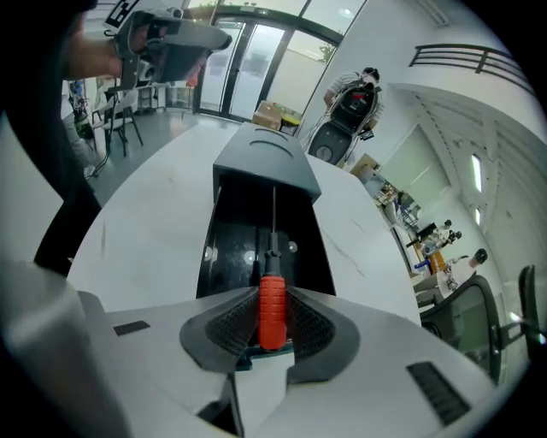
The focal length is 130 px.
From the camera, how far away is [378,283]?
0.232 metres

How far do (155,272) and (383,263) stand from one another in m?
0.475

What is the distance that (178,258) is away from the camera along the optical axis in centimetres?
14.8

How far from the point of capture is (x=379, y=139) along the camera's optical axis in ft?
7.013

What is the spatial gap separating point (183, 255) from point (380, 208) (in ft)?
16.139

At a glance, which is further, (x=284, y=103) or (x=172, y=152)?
(x=284, y=103)

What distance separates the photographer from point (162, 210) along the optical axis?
0.172 metres

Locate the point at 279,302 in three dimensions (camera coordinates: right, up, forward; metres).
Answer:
(0.006, -0.065, 0.095)

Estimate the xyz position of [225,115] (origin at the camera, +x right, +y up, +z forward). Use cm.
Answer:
(-113.0, 259.0, 247.8)

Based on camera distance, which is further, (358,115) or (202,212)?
(358,115)

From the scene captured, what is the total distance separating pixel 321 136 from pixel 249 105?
8.096ft

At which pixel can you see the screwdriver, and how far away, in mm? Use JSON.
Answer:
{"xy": [272, 304], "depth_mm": 94}

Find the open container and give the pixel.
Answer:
[235, 232]

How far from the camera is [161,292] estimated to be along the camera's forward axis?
0.385ft

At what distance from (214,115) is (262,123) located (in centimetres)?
155.7

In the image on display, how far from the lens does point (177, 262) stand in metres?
0.145

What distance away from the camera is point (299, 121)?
7.700ft

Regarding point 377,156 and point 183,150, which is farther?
point 377,156

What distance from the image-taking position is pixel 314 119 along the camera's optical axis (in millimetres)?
2238
